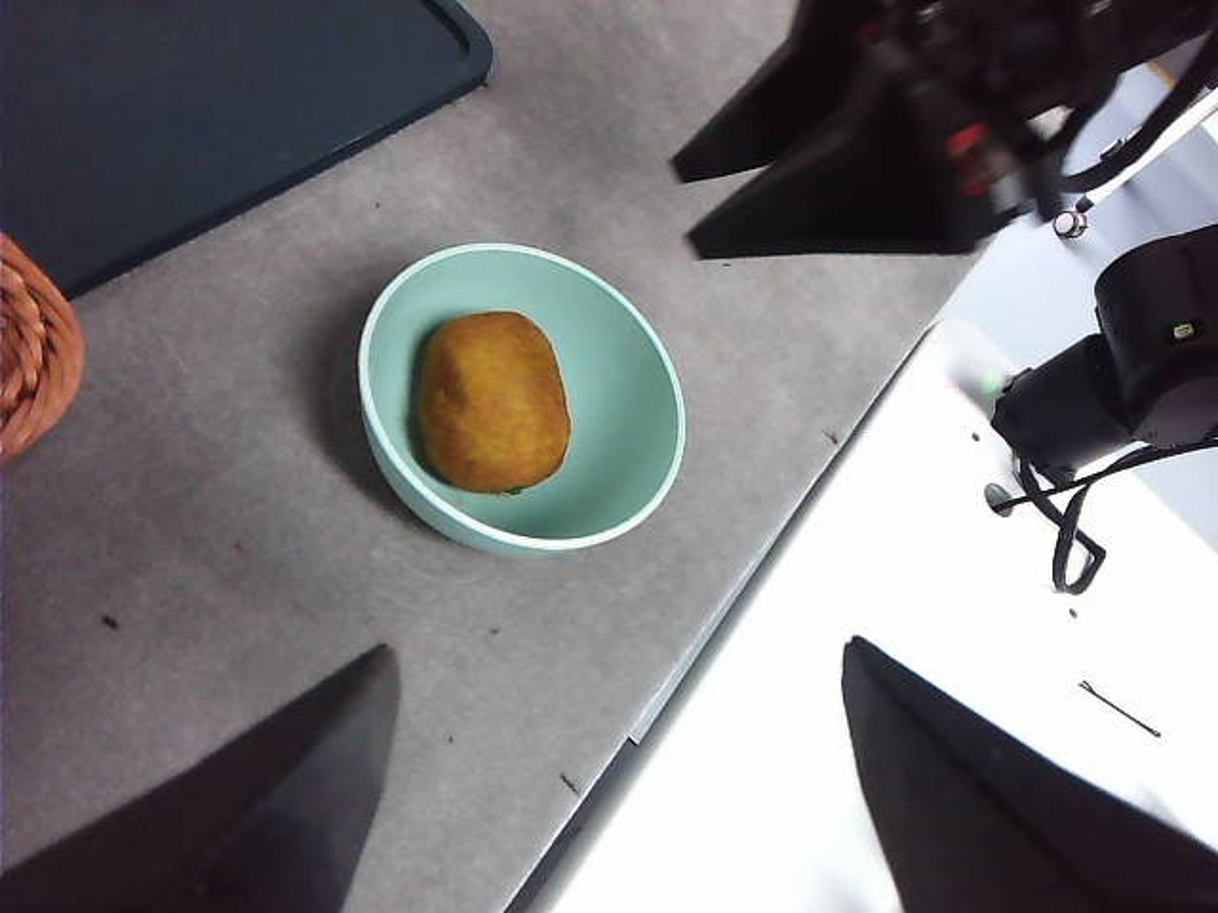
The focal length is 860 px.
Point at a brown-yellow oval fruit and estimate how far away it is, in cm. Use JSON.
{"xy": [491, 398], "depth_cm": 30.5}
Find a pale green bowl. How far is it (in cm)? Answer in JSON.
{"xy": [615, 476], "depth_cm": 33.8}
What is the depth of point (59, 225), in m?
0.306
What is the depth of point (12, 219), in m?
0.300
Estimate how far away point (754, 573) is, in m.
0.393
